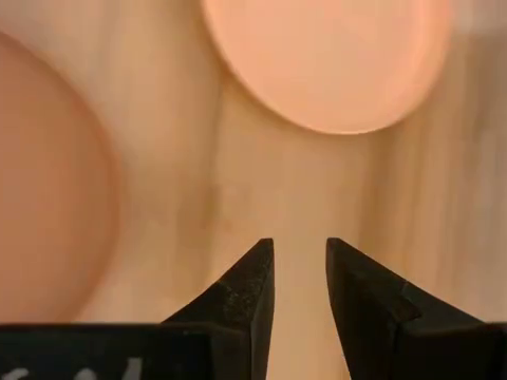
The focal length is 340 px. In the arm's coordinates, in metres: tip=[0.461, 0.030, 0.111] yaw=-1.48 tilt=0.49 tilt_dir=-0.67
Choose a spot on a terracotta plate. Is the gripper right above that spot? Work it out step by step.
Terracotta plate: at (8, 181)
Where the gripper would land: (226, 218)
Error right in the image ≈ -0.117 m
Error up in the image ≈ 0.024 m
Image right, in the arm's axes = (cos(yaw), sin(yaw)) = (cos(-1.48), sin(-1.48)) = (0.091, -0.996)
Image up, in the arm's axes = (-sin(yaw), cos(yaw)) = (0.996, 0.091)
Move = error right * image right + error up * image up = -0.117 * (0.091, -0.996) + 0.024 * (0.996, 0.091) = (0.013, 0.119) m
Target = tip + move = (0.461, 0.030) + (0.013, 0.119) = (0.474, 0.149) m
Length of the move = sqrt(0.013^2 + 0.119^2) = 0.120 m
Lined up (within 0.02 m)? 0.120 >= 0.02, so no
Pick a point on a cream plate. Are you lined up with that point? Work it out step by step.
Cream plate: at (326, 63)
Where the gripper would land: (226, 218)
Error right in the image ≈ 0.071 m
Error up in the image ≈ 0.107 m
Image right, in the arm's axes = (cos(yaw), sin(yaw)) = (cos(-1.48), sin(-1.48)) = (0.091, -0.996)
Image up, in the arm's axes = (-sin(yaw), cos(yaw)) = (0.996, 0.091)
Move = error right * image right + error up * image up = 0.071 * (0.091, -0.996) + 0.107 * (0.996, 0.091) = (0.113, -0.061) m
Target = tip + move = (0.461, 0.030) + (0.113, -0.061) = (0.574, -0.031) m
Length of the move = sqrt(0.113^2 + (-0.061)^2) = 0.128 m
Lined up (within 0.02 m)? 0.128 >= 0.02, so no
